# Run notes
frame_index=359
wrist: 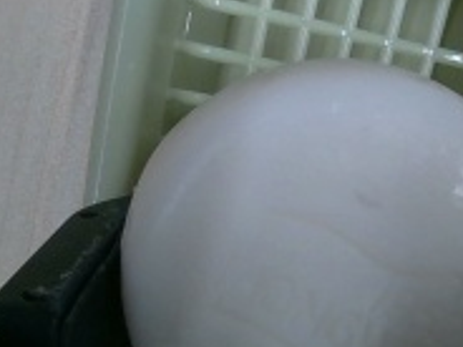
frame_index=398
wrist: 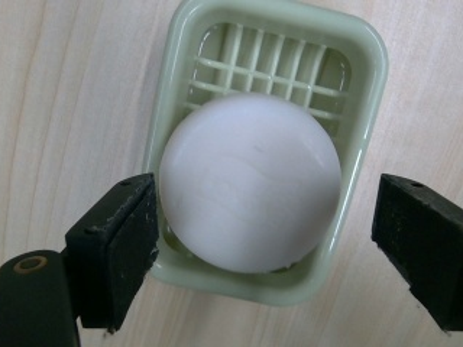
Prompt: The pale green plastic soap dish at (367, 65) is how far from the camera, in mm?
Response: 116 mm

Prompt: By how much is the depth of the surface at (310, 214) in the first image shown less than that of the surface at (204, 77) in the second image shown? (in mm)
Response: 65 mm

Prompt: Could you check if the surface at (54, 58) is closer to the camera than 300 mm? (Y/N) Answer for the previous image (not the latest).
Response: Y

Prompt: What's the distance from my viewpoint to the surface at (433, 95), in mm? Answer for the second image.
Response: 148 mm

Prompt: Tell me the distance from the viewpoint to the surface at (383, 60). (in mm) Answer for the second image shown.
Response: 114 mm

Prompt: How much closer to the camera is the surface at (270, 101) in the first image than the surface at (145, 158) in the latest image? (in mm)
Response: 56 mm

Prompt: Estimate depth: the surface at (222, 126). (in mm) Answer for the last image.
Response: 101 mm

